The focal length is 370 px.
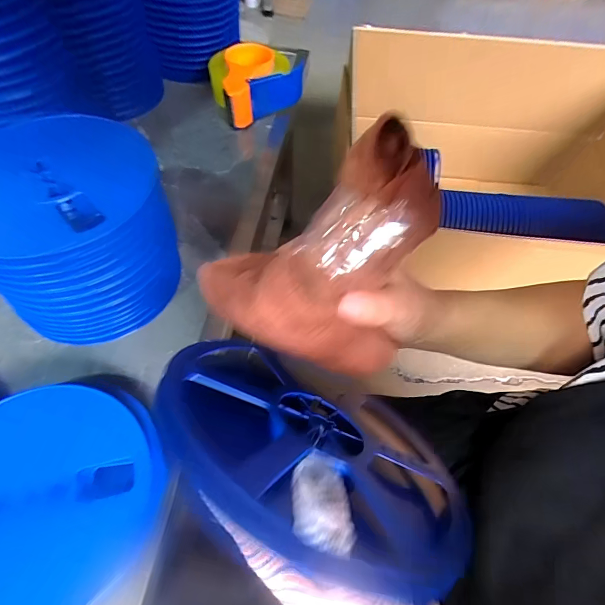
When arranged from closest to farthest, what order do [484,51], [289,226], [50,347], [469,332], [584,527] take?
[584,527] < [469,332] < [50,347] < [484,51] < [289,226]

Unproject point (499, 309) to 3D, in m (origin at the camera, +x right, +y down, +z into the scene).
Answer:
(0.163, 0.005, 0.310)

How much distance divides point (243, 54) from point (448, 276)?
1.693 feet

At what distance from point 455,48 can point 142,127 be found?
0.65 meters

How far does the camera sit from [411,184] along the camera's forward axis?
0.628 feet

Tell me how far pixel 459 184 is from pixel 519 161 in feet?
0.51

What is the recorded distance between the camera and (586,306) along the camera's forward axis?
297mm

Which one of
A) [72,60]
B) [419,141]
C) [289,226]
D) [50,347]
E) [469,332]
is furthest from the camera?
[289,226]

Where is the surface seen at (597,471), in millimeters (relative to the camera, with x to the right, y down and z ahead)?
(154, 89, 196)

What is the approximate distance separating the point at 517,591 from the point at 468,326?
16.7 cm

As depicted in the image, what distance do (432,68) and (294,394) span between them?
93.2 cm

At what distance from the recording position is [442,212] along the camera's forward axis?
88.6 cm

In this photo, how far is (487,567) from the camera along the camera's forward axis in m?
0.24

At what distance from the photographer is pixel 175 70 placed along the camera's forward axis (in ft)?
2.20

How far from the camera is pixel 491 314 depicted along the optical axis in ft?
0.99

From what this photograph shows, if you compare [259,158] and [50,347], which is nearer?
[50,347]

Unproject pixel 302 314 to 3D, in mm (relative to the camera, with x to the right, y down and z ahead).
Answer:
(0, 6, 184)

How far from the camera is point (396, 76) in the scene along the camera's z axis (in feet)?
3.04

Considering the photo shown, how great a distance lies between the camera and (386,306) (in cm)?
23.4

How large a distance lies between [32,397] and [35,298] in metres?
0.10

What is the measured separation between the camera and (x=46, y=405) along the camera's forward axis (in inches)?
12.68

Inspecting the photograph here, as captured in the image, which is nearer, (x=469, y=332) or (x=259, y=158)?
(x=469, y=332)

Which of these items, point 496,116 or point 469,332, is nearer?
point 469,332
